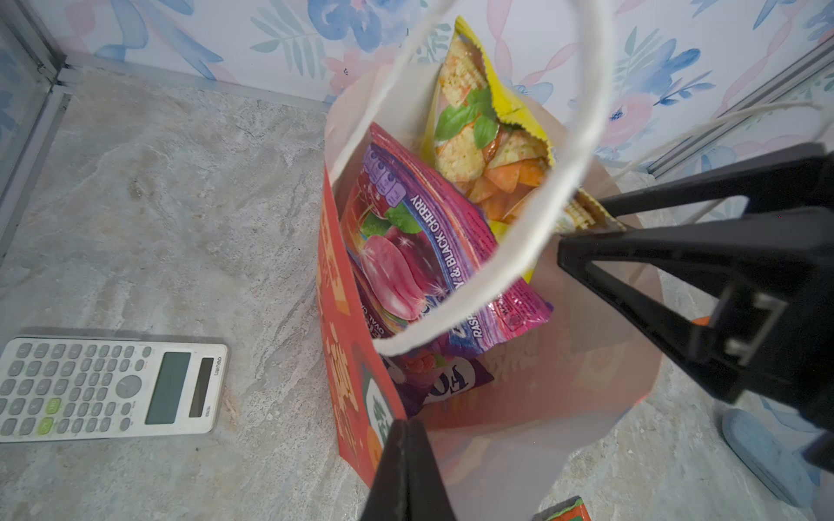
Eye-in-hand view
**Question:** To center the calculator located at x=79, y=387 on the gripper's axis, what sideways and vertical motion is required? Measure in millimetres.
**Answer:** left 288mm, down 115mm

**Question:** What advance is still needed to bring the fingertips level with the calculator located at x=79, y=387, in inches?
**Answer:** 5in

